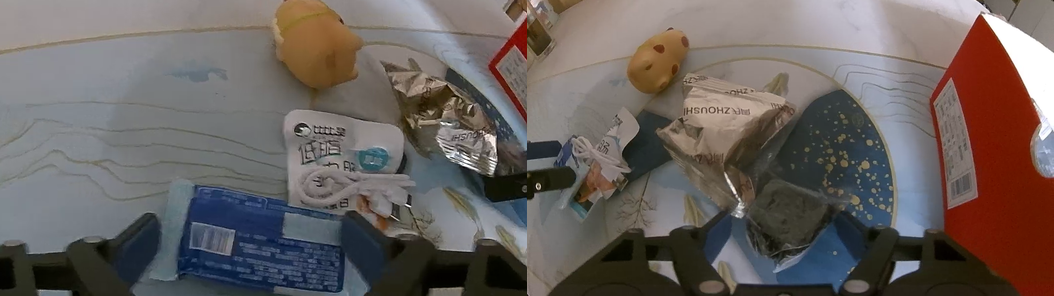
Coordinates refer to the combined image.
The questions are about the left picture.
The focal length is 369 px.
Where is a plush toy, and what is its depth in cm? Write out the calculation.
Pixel: (317, 45)
Endpoints: (285, 67), (340, 16)
Span in pixels = sqrt((340 - 285)**2 + (67 - 16)**2) = 75 px
Real span ~ 4.8 cm
Depth = focal length * real span / span in pixels = 369 * 4.8 / 75 = 23.6 cm
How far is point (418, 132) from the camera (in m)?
0.228
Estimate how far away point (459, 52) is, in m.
0.355
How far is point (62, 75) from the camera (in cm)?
19.8
